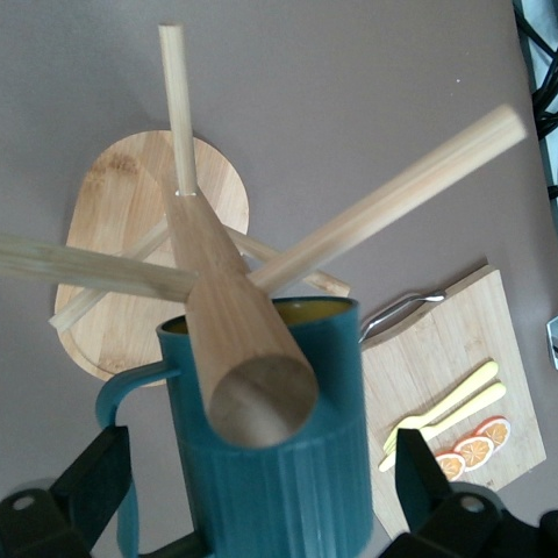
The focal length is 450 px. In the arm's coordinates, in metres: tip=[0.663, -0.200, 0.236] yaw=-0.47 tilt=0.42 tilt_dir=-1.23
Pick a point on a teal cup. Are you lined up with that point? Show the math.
Teal cup: pixel (295, 496)
Going straight down, the gripper lands at: (262, 454)
Gap right in the image ≈ 0.002 m
Gap up in the image ≈ 0.011 m, after correcting for the viewing angle (in raw pixels, the point is below the landing spot)
Image right, in the arm's axes = (cos(yaw), sin(yaw)) = (cos(-0.47), sin(-0.47)) = (0.892, -0.453)
Image up, in the arm's axes = (-sin(yaw), cos(yaw)) = (0.453, 0.892)
Move = gap right * image right + gap up * image up = 0.002 * (0.892, -0.453) + 0.011 * (0.453, 0.892) = (0.007, 0.009) m
New position = tip + move = (0.663, -0.200) + (0.007, 0.009) = (0.670, -0.191) m
Length of the move = sqrt(0.007^2 + 0.009^2) = 0.011 m
Lined up (within 0.02 m)? 0.011 < 0.02, so yes
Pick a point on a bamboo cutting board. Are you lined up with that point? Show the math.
Bamboo cutting board: pixel (415, 360)
Going straight down, the gripper lands at: (262, 454)
Gap right in the image ≈ 0.219 m
Gap up in the image ≈ -0.131 m, after correcting for the viewing angle (in raw pixels, the point is above the landing spot)
Image right, in the arm's axes = (cos(yaw), sin(yaw)) = (cos(-0.47), sin(-0.47)) = (0.892, -0.453)
Image up, in the arm's axes = (-sin(yaw), cos(yaw)) = (0.453, 0.892)
Move = gap right * image right + gap up * image up = 0.219 * (0.892, -0.453) + (-0.131) * (0.453, 0.892) = (0.136, -0.216) m
New position = tip + move = (0.663, -0.200) + (0.136, -0.216) = (0.799, -0.416) m
Length of the move = sqrt(0.136^2 + (-0.216)^2) = 0.255 m
Lined up (within 0.02 m)? 0.255 >= 0.02, so no
